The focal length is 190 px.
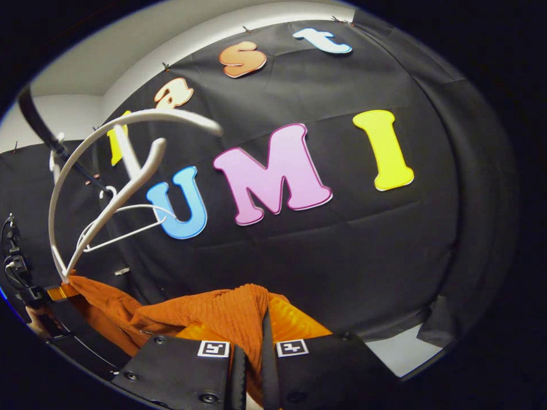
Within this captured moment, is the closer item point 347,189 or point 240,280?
point 347,189

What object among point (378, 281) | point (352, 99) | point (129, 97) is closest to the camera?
point (352, 99)

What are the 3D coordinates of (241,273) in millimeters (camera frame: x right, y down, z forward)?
(-124, 311, 676)

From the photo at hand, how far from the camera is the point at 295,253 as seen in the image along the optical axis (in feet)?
2.00

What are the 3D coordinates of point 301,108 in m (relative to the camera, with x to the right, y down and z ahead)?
(0.103, -0.358, 0.517)

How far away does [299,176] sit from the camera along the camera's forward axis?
1.831ft

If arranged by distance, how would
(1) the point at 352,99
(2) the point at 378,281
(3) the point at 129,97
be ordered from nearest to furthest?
1. (1) the point at 352,99
2. (2) the point at 378,281
3. (3) the point at 129,97

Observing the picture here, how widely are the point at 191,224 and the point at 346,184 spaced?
605 mm

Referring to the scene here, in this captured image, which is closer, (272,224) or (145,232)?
(272,224)

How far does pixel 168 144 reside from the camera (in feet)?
2.11

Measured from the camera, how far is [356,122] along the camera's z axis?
484mm

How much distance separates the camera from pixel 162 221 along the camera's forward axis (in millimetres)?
694

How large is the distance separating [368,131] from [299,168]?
274mm

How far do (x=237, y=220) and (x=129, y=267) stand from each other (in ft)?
2.79

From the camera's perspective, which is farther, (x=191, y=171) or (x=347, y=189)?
(x=191, y=171)

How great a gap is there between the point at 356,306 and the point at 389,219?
428mm

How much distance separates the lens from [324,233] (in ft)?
1.88

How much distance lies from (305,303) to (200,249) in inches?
20.28

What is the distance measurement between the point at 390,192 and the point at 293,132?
0.38 metres

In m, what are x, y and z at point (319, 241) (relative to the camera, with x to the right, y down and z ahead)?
(0.157, 0.136, 0.581)

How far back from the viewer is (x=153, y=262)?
80.0 cm

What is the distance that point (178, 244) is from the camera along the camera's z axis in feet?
2.37

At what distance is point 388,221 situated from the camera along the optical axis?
1.699 ft
